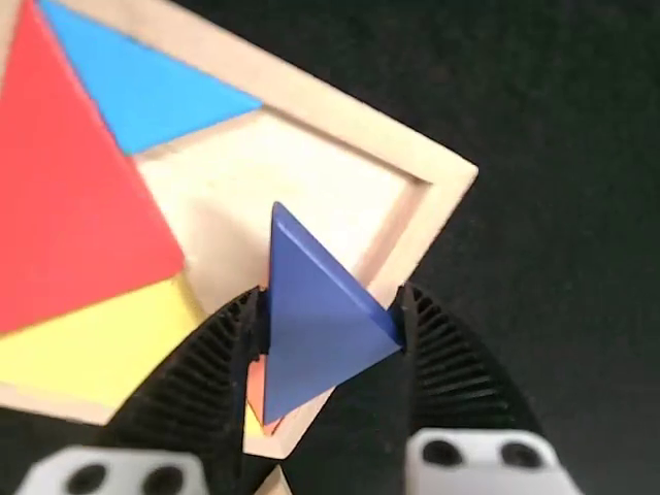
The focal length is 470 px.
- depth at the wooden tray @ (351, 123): 5 in
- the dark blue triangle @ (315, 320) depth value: 5 in
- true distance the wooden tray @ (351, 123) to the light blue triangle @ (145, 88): 2 in
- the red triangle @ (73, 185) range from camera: 5 in
